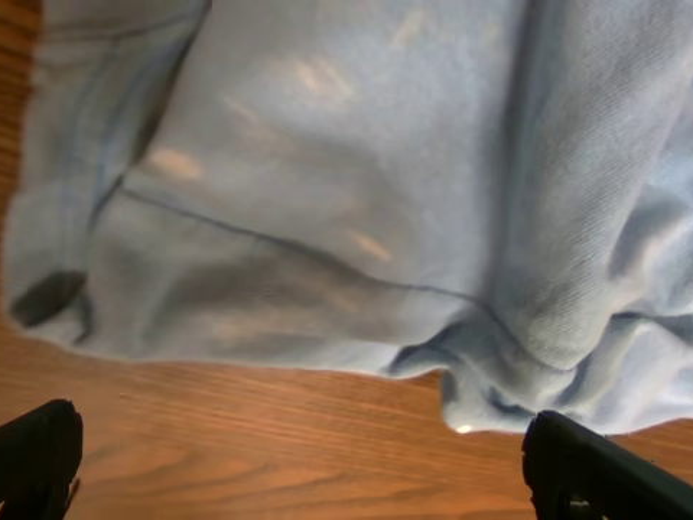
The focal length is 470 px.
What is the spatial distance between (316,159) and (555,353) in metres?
0.08

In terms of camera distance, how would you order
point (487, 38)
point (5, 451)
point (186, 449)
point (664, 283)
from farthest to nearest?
point (186, 449) → point (664, 283) → point (487, 38) → point (5, 451)

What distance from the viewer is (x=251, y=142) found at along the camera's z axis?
11.0 centimetres

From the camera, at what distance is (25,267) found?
0.408ft

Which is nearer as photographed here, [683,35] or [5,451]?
[5,451]

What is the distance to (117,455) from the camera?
0.570ft

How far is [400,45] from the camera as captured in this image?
0.384 feet

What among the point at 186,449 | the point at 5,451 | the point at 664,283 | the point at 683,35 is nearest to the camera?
the point at 5,451

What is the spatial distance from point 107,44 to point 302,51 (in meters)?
0.04

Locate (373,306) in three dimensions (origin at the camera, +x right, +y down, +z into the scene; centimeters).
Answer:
(0.7, 1.4, 13.8)

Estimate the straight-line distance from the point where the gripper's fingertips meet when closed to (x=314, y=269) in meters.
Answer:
0.05

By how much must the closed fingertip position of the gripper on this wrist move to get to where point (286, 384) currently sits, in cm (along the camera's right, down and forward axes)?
(-1.3, 1.2, 7.7)

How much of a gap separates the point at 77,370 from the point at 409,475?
144mm

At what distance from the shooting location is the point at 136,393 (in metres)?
0.16

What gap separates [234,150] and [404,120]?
0.157ft

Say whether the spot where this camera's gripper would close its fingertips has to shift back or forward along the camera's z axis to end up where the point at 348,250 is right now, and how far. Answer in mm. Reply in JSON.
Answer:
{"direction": "forward", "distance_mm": 36}

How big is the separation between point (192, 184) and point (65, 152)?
0.04 metres

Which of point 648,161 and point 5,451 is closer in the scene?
point 5,451

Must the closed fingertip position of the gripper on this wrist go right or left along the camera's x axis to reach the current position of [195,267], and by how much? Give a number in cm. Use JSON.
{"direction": "left", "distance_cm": 3.5}

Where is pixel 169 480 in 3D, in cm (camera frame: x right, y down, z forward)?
(-7.2, 9.0, 18.5)

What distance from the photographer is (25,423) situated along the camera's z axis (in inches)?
2.92

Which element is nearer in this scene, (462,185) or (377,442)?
(462,185)

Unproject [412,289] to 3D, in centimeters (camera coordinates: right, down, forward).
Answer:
(1.9, 0.9, 14.3)

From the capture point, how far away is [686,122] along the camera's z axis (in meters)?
0.13

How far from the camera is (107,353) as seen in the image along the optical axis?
0.446ft

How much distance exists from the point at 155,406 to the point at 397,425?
9.5cm

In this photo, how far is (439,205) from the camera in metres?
0.14
